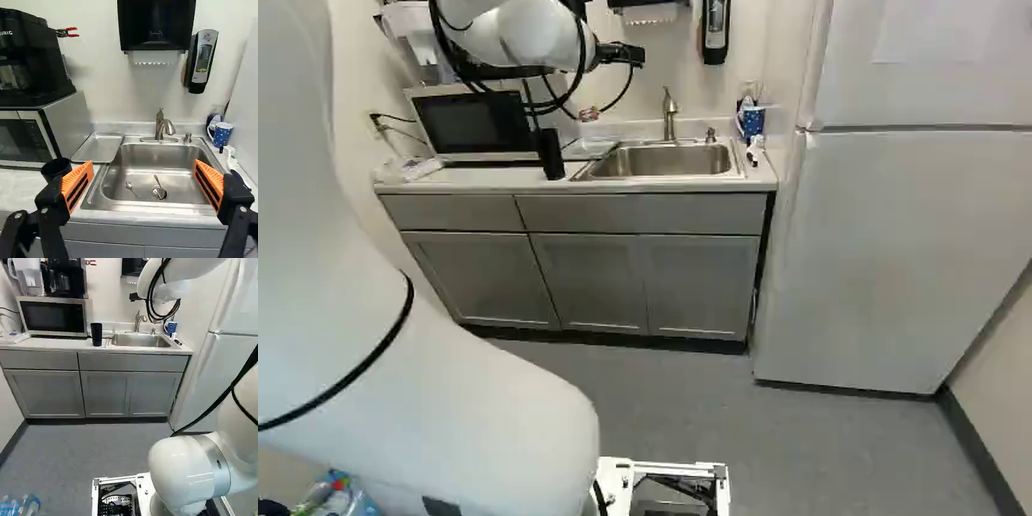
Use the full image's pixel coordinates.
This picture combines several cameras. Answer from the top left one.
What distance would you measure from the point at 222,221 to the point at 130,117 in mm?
851

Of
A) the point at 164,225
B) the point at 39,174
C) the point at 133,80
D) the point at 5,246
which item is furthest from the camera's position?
the point at 133,80

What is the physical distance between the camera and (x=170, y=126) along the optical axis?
23.99 inches

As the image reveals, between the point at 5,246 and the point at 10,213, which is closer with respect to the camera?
the point at 5,246

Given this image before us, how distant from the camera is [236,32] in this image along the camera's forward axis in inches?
24.02

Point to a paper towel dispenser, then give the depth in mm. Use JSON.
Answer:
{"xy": [155, 25], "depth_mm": 502}

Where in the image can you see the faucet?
(164, 127)

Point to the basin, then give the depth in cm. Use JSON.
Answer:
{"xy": [162, 169], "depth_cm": 85.6}

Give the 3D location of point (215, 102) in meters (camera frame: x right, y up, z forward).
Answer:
(0.568, 0.175, 0.789)

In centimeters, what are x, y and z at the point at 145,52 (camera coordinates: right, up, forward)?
(7.6, 33.7, 57.4)

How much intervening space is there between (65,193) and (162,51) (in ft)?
2.06

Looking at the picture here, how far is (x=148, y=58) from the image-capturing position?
1.911ft

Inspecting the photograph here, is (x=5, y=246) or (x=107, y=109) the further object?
(x=107, y=109)

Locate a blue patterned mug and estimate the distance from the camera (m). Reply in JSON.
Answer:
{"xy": [222, 133], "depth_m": 0.680}

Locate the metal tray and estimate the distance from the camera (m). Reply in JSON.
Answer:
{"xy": [99, 146], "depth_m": 0.836}

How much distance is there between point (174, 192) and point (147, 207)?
348 millimetres

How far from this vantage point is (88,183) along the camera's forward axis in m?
0.17

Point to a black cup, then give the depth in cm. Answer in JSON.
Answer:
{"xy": [56, 168], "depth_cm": 51.2}

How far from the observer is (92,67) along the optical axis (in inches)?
32.46

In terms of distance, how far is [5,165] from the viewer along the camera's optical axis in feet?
2.40

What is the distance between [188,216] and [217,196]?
0.40 m

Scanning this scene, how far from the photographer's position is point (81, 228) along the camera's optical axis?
0.49 meters

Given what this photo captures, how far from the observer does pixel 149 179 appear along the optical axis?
32.43 inches
